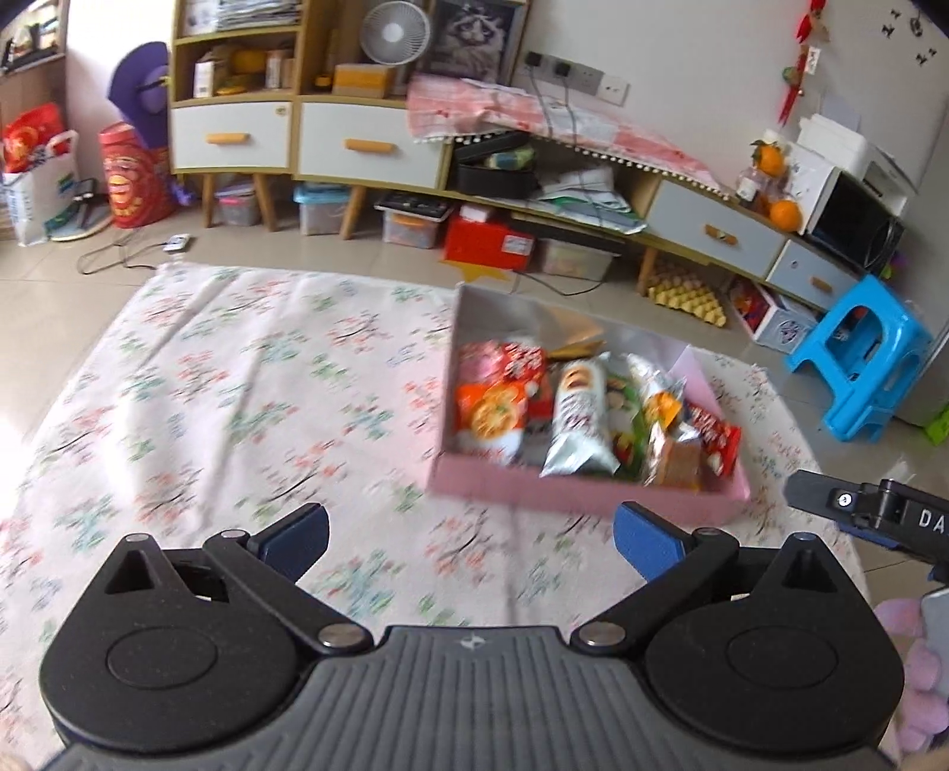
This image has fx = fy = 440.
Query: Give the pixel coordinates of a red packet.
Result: (715,442)
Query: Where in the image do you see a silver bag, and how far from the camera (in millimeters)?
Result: (579,424), 266 mm
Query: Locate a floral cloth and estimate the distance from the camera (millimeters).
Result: (238,404), 302 mm
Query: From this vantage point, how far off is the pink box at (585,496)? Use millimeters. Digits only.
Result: 285
